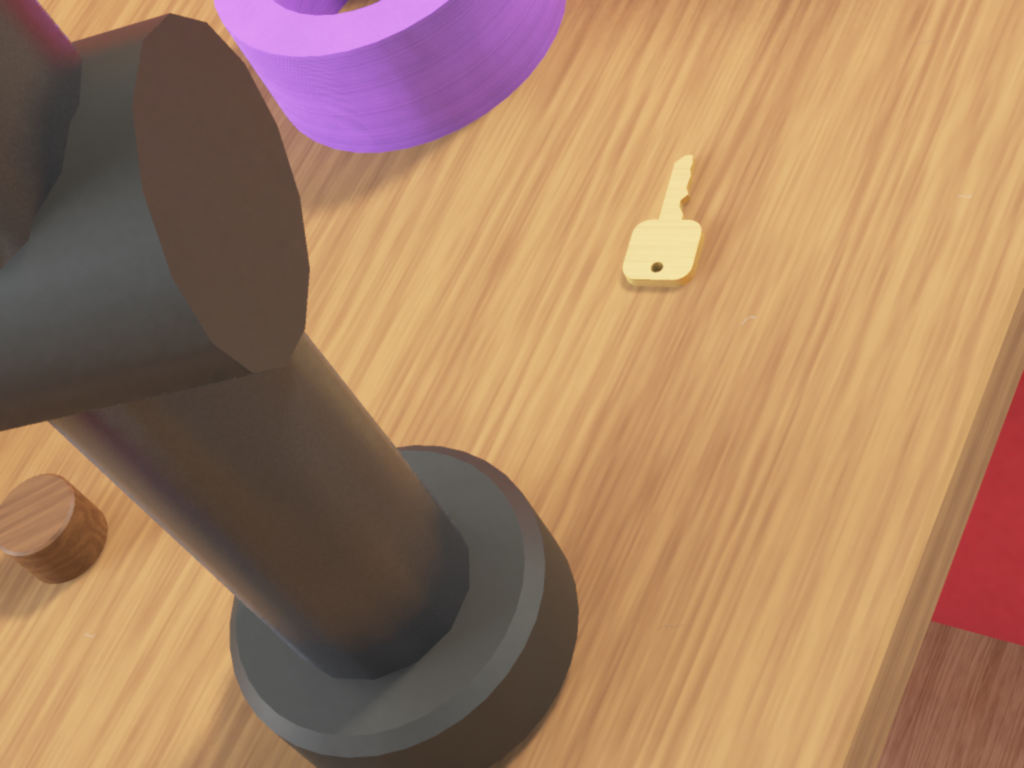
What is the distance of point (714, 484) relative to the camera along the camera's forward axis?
467mm

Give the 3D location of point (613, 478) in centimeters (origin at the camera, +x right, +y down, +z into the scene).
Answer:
(2.8, 2.6, 48.0)

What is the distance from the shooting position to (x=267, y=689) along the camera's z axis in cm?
43.9

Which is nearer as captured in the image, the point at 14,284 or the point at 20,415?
the point at 14,284

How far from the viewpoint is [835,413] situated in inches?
18.34

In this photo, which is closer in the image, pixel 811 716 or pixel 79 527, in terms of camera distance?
pixel 811 716

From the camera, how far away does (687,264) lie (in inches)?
19.93

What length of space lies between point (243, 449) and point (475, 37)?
24.0cm

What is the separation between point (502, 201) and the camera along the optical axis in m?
0.551

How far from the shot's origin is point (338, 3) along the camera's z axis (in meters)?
0.629

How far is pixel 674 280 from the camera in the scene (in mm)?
505

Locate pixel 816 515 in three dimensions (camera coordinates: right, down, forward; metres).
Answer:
(0.079, 0.034, 0.451)

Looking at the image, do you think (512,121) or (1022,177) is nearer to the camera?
(1022,177)

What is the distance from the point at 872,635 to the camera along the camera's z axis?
428mm

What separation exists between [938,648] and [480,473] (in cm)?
103.9

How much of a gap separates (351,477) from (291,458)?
0.023 m

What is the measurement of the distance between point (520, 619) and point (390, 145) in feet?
0.691
